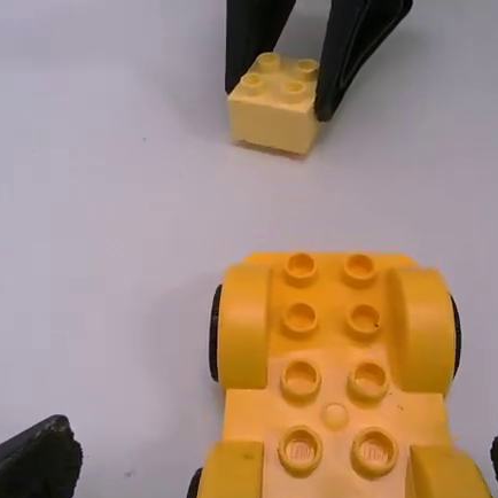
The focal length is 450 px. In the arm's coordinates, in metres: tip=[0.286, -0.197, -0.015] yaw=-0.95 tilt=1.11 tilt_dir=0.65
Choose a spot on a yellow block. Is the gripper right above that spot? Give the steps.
Yellow block: pixel (272, 100)
Going straight down, the gripper lands at: (283, 445)
Error right in the image ≈ -0.002 m
Error up in the image ≈ 0.127 m
Image right, in the arm's axes = (cos(yaw), sin(yaw)) = (cos(-0.95), sin(-0.95)) = (0.582, -0.813)
Image up, in the arm's axes = (-sin(yaw), cos(yaw)) = (0.813, 0.582)
Move = error right × image right + error up × image up = -0.002 × (0.582, -0.813) + 0.127 × (0.813, 0.582) = (0.102, 0.076) m
Target = tip + move = (0.286, -0.197) + (0.102, 0.076) = (0.388, -0.121) m
Length of the move = √(0.102² + 0.076²) = 0.127 m
Lined up (within 0.02 m)? 0.127 ≥ 0.02, so no
